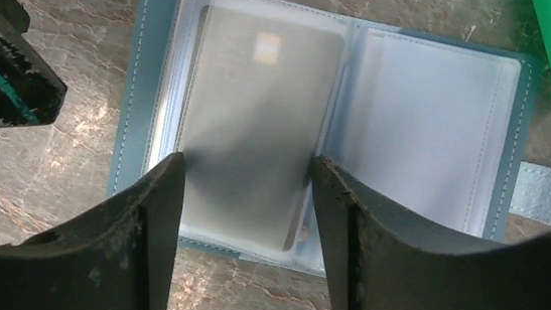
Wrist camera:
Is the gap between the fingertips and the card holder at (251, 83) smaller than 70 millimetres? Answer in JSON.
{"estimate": true}
